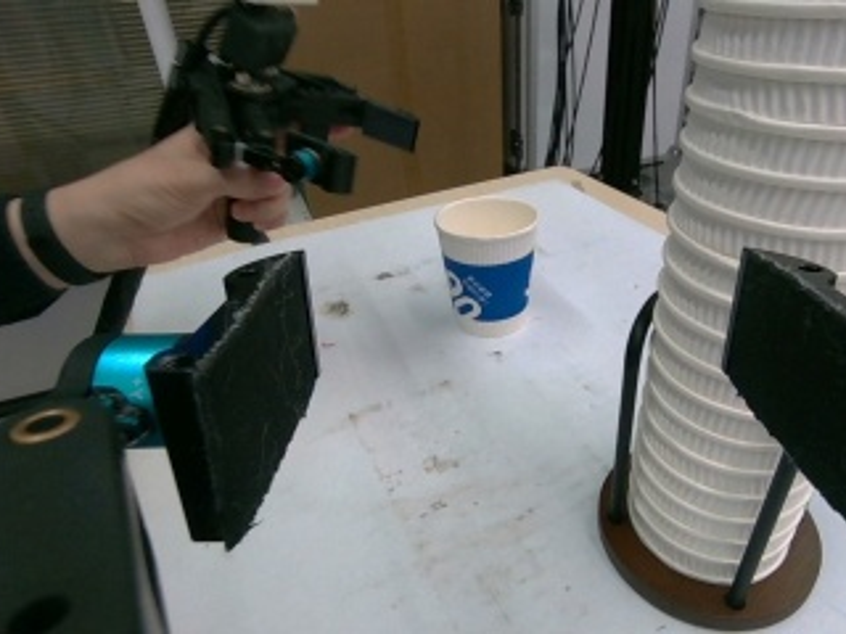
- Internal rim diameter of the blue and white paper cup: 0.07 m
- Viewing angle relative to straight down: 58 degrees
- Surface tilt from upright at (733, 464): 2 degrees
